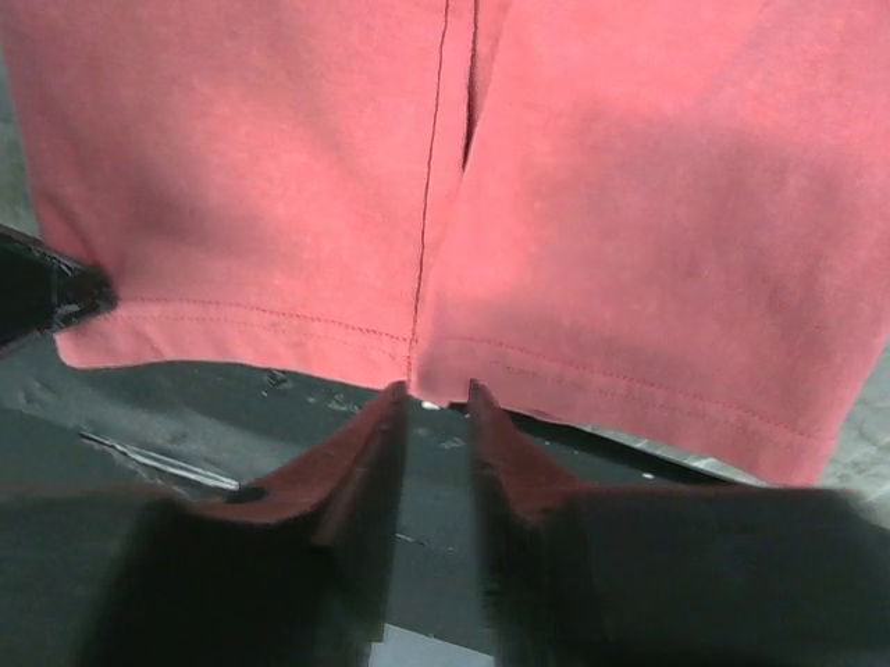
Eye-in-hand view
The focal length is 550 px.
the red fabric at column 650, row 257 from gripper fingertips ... 7 cm
